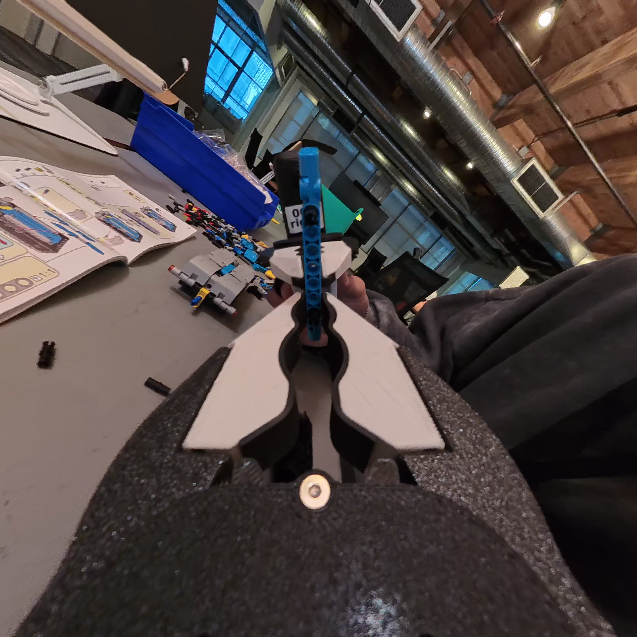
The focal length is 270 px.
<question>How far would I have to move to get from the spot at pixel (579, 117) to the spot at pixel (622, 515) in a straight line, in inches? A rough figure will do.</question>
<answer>179 inches.</answer>
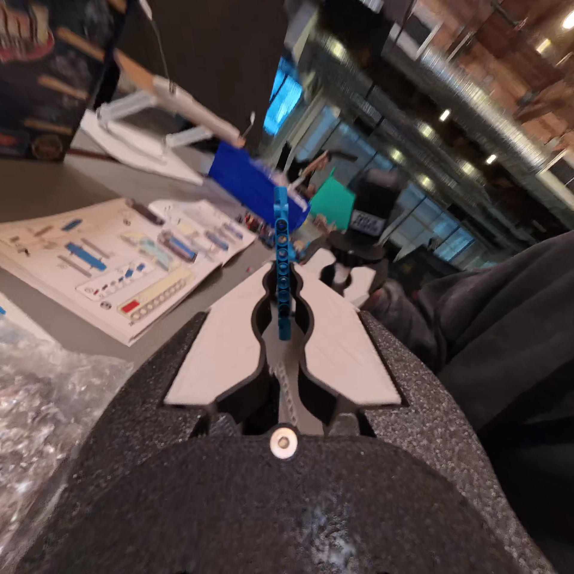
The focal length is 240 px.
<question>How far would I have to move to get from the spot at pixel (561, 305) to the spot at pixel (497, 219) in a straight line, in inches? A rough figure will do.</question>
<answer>247 inches.</answer>
